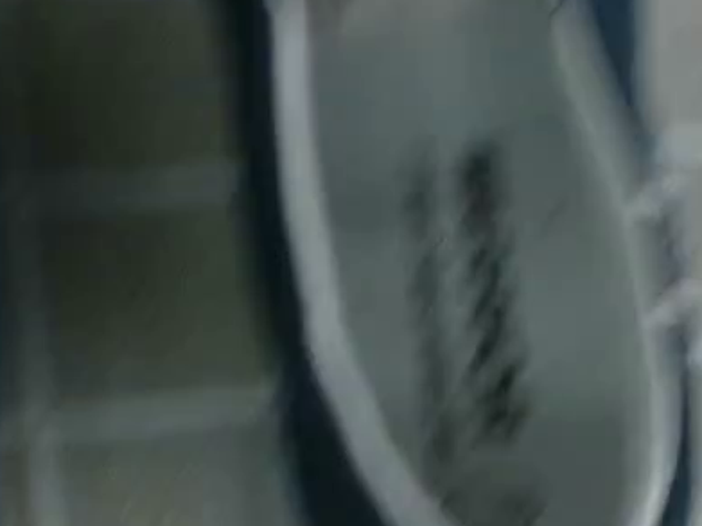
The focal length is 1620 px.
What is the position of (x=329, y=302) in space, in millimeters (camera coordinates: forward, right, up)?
(236, -3, -6)

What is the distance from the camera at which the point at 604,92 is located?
0.853ft

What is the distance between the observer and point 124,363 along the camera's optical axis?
0.292 m

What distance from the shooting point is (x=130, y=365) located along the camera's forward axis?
0.958 ft

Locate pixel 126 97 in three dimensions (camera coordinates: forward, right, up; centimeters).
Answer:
(30.8, -4.0, 3.0)

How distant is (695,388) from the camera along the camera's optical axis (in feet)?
1.002

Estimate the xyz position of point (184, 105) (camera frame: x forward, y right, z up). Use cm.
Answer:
(30.9, -3.0, 2.9)

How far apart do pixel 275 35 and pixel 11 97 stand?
7.6cm

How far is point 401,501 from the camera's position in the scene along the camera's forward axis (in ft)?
0.740

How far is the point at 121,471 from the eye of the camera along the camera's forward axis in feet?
0.939

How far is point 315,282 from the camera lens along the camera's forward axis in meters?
0.236

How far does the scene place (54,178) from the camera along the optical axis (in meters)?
0.301

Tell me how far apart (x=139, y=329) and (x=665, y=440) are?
0.104 metres

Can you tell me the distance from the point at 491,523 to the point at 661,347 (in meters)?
0.037

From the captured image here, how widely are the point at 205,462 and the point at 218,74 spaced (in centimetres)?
7.4

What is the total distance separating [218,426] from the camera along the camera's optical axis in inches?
11.45
